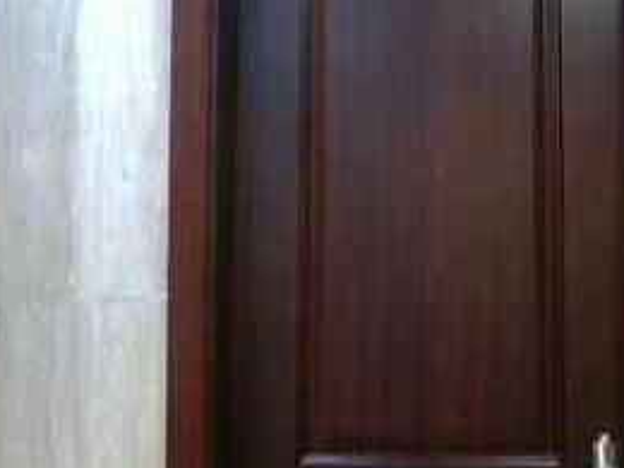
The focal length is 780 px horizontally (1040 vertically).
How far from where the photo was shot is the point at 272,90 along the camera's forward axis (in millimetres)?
1386

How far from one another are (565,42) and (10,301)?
970 mm

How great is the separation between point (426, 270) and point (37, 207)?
2.115 ft

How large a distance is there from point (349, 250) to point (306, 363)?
160mm

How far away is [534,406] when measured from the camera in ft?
4.048

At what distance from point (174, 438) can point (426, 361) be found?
415 millimetres

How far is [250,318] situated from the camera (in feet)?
4.364

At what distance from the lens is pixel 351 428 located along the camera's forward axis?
1.277 metres

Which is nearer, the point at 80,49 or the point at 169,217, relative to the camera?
the point at 169,217

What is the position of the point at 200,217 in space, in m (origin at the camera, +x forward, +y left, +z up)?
(1.252, 0.171, 0.017)

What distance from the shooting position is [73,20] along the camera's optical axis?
1.366 m

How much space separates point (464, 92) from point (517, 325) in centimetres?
31.0

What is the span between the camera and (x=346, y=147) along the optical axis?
1353mm

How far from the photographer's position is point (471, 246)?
1.293m

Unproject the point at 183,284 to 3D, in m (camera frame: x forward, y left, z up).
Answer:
(1.239, 0.197, -0.061)

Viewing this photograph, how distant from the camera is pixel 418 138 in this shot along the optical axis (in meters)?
1.336

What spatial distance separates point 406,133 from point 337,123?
4.73 inches

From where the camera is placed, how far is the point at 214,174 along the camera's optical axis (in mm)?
1269

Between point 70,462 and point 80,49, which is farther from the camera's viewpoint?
point 80,49

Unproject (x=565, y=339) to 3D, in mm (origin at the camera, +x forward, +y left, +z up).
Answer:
(1241, -415, -129)
